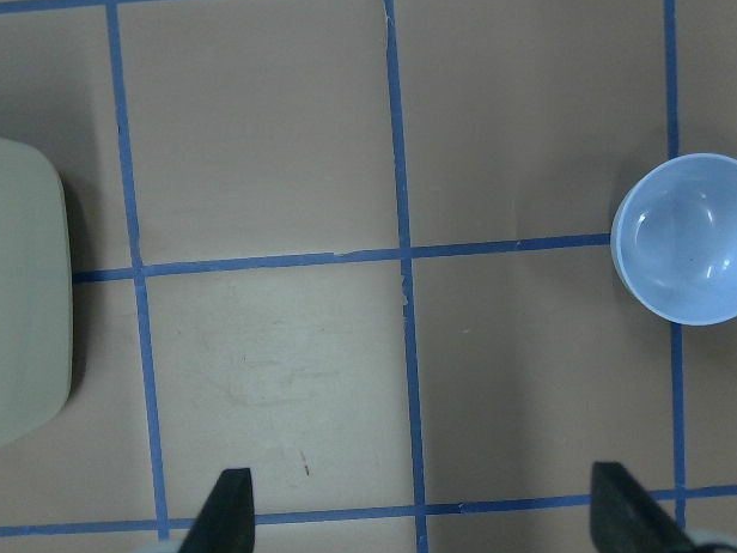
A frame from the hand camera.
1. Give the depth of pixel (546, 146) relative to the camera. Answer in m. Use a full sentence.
From the viewpoint of this photo, pixel (546, 146) is 0.487 meters away.
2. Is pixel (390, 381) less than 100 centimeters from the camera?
Yes.
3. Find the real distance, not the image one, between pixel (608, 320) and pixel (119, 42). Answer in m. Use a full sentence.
Between pixel (608, 320) and pixel (119, 42), the distance is 0.499 meters.
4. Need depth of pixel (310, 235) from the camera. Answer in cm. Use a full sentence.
From the lens, pixel (310, 235) is about 49.8 centimeters away.
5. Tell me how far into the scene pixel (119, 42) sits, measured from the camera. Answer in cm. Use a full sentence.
The camera is separated from pixel (119, 42) by 48.8 centimeters.
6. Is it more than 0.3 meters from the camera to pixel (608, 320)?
Yes.
